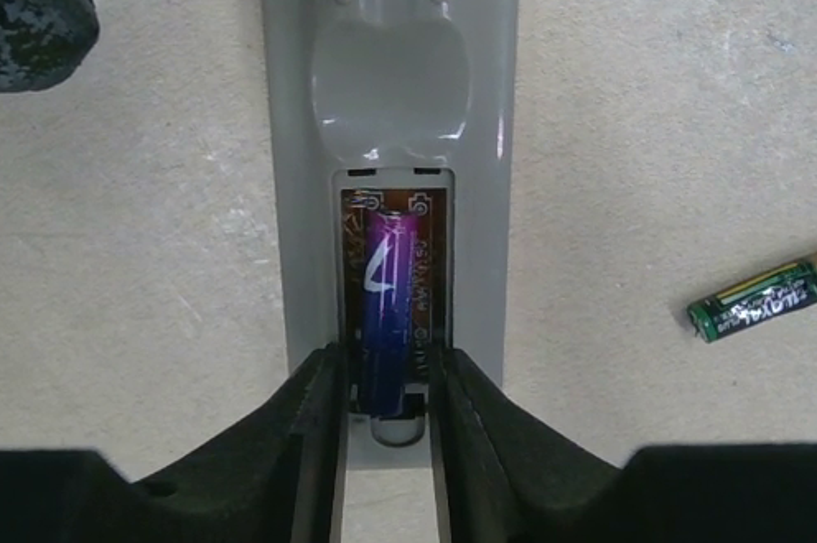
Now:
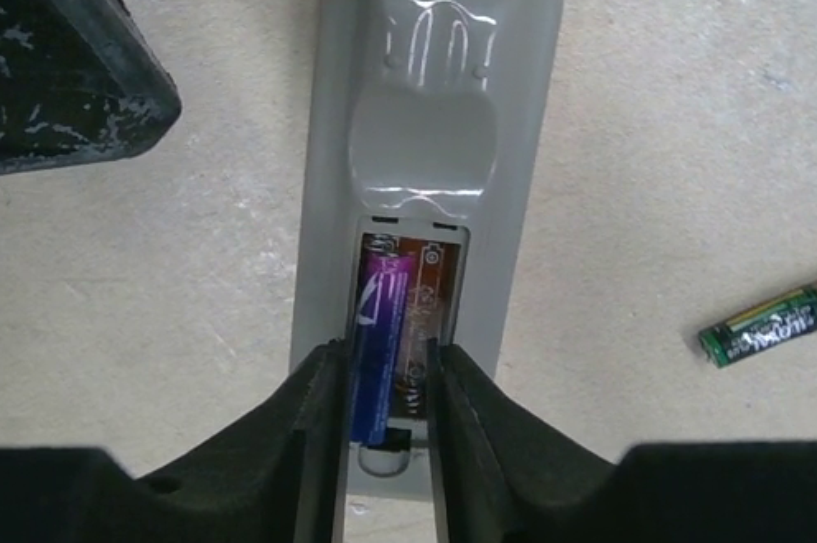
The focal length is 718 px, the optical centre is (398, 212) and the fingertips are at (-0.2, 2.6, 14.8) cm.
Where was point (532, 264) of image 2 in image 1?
[519, 229]
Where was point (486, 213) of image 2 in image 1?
[470, 167]
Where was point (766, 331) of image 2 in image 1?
[758, 305]
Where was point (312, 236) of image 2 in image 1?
[285, 195]
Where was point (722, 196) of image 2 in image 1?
[718, 163]
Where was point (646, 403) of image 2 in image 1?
[630, 379]
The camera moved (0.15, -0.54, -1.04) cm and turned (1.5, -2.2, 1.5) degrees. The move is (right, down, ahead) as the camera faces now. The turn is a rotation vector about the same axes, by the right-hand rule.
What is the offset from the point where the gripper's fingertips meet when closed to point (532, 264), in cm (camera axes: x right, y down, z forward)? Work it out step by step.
Same point in image 1: (519, 229)
Lens distortion: small
Corrected for the turn = (519, 229) rotated by (-1.5, 2.2, -1.5) degrees = (548, 244)
Parallax in y = 244 - 264 = -20 px
Pixels from centre = 244 - 212 = 32 px
Depth = (focal length * move down - pixels from centre * move ahead) / parallax = (718 * (-0.54) - 32 * (-1.04)) / (-20) = (-387.72 - (-33.28)) / (-20) = -354.44 / (-20) = 17.7 cm
Right of the camera = (x - centre x) * depth / focal length = (532 - 398) * 17.7 / 718 = 3.3 cm
Down from the camera = (y - centre y) * depth / focal length = (264 - 212) * 17.7 / 718 = 1.3 cm
Offset = (right, down, depth) - fingertips = (3.3, 1.3, 17.7) - (-0.2, 2.6, 14.8) = (3.5, -1.3, 2.9) cm
Between the fingers? no
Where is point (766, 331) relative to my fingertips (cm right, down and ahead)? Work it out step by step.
Same point in image 1: (758, 305)
Lens distortion: small
Corrected for the turn = (758, 305) rotated by (-1.5, 2.2, -1.5) degrees = (797, 316)
Parallax in x = 797 - 766 = 31 px
Pixels from centre = 797 - 398 = 399 px
Depth = (focal length * move right - pixels from centre * move ahead) / parallax = (718 * 0.15 - 399 * (-1.04)) / 31 = (107.7 - (-414.96)) / 31 = 522.66 / 31 = 16.9 cm
Right of the camera = (x - centre x) * depth / focal length = (766 - 398) * 16.9 / 718 = 8.7 cm
Down from the camera = (y - centre y) * depth / focal length = (331 - 212) * 16.9 / 718 = 2.8 cm
Offset = (right, down, depth) - fingertips = (8.7, 2.8, 16.9) - (-0.2, 2.6, 14.8) = (8.9, 0.2, 2.1) cm
Between the fingers? no
